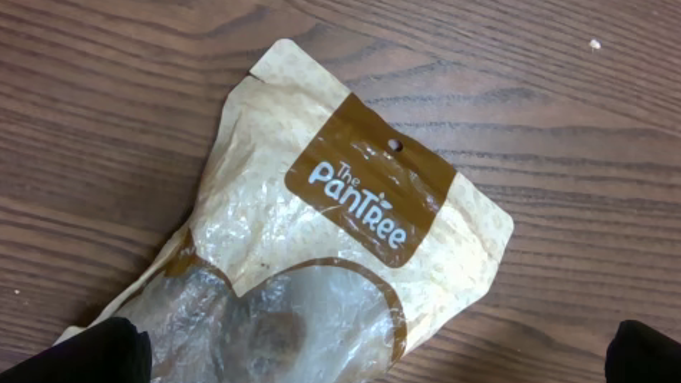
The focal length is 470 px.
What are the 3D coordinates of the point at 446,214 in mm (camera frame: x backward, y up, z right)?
(-226, -11, 52)

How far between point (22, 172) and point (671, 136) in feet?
1.116

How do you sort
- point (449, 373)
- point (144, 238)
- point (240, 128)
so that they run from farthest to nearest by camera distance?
point (449, 373), point (144, 238), point (240, 128)

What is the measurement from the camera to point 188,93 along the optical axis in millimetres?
228

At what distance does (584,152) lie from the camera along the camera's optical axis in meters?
0.250

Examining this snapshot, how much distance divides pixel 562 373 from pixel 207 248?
0.207 metres

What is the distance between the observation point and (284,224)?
0.663 ft

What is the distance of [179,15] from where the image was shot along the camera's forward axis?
225 millimetres

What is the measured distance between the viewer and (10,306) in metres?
0.227

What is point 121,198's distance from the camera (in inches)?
9.01

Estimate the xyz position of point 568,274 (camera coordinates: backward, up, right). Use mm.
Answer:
(-254, -46, 127)

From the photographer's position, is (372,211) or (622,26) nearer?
(372,211)

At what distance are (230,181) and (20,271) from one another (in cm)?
11.6

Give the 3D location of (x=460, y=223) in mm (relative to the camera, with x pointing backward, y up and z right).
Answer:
(-228, -16, 60)

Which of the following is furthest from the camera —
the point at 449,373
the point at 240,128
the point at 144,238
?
the point at 449,373

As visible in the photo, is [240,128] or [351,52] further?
[351,52]

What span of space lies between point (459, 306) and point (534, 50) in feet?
0.460

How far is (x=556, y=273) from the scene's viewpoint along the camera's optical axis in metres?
0.253

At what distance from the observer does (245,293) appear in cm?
20.3

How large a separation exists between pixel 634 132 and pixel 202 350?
0.822 ft

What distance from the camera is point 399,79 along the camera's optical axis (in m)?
0.237

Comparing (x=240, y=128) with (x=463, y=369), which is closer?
(x=240, y=128)

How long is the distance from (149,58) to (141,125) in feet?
0.107
